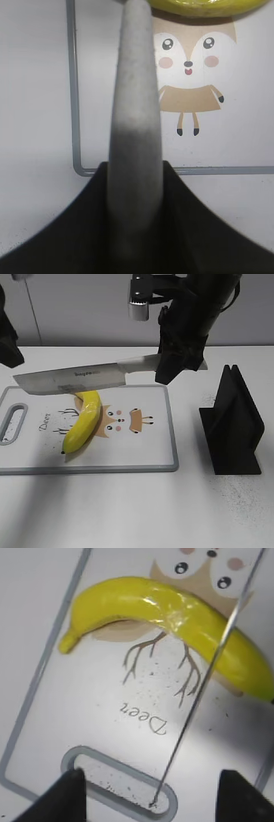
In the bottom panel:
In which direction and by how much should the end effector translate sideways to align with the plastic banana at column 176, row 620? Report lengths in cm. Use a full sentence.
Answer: Measured left/right from the fingertips, the plastic banana at column 176, row 620 sits 2.1 centimetres right.
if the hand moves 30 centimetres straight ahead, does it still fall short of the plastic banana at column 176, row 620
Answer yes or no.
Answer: No
